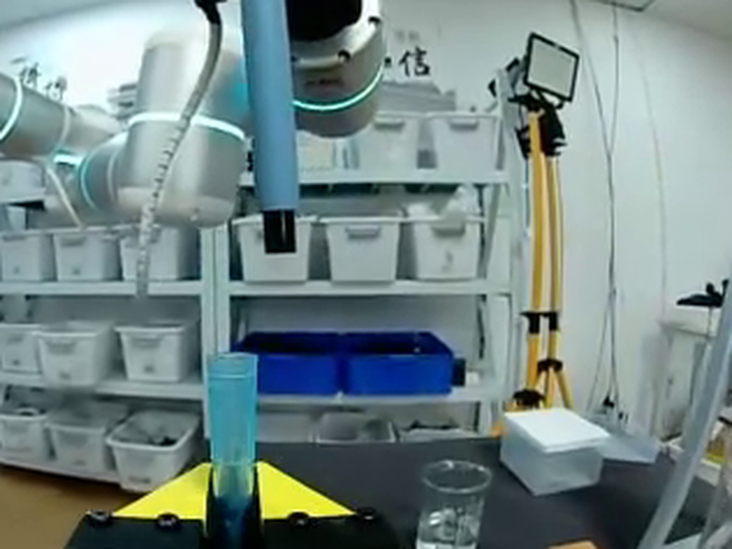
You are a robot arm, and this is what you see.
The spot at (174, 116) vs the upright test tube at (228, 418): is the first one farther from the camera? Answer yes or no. yes
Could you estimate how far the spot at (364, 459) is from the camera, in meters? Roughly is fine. 0.65 meters
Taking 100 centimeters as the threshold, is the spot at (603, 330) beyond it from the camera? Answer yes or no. yes
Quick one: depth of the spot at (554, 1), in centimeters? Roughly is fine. 247 centimeters
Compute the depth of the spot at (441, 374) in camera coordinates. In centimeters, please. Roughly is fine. 179 centimeters
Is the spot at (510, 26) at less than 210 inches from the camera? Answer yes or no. yes
